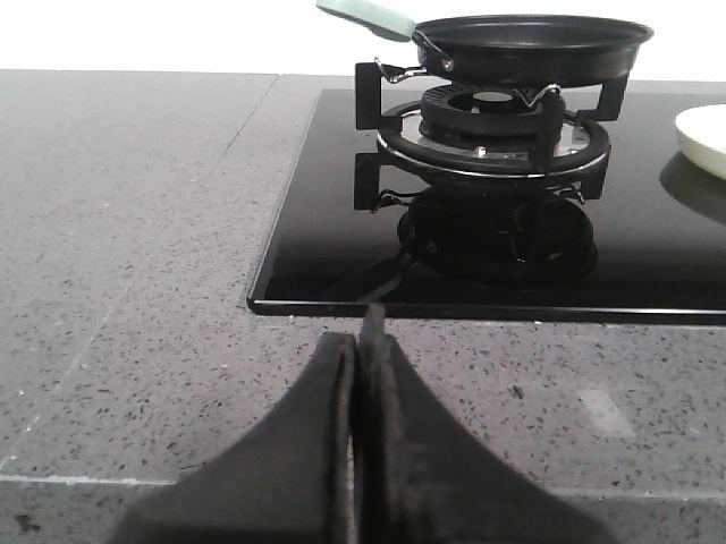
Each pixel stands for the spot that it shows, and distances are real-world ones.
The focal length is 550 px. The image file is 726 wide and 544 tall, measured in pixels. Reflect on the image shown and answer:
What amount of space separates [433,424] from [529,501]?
2.3 cm

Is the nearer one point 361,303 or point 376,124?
point 361,303

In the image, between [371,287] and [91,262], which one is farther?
[91,262]

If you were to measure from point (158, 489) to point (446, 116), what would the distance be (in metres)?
0.319

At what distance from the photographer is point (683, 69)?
27.08 inches

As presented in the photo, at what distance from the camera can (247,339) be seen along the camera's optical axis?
9.03 inches

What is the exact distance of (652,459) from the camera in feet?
0.584

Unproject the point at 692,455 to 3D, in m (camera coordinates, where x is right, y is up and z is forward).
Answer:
(0.106, -0.067, 0.180)

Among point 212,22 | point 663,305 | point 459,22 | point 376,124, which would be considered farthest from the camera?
point 212,22

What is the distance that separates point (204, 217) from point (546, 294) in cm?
19.8

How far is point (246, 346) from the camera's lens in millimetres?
225

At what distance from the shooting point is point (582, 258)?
0.930 ft

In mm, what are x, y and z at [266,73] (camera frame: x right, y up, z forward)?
(-122, 217, 696)

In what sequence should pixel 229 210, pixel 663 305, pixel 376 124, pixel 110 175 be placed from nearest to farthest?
pixel 663 305 → pixel 229 210 → pixel 110 175 → pixel 376 124

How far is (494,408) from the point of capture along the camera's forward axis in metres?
0.196

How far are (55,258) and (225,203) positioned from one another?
101 millimetres

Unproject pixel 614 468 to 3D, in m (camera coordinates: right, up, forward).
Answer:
(0.078, -0.069, 0.175)

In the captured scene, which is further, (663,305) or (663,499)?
(663,305)

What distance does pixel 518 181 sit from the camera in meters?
0.371

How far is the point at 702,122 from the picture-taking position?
44.7 centimetres

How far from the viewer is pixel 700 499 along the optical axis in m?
0.166

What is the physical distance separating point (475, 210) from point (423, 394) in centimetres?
25.0

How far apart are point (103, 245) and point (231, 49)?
1.484 ft
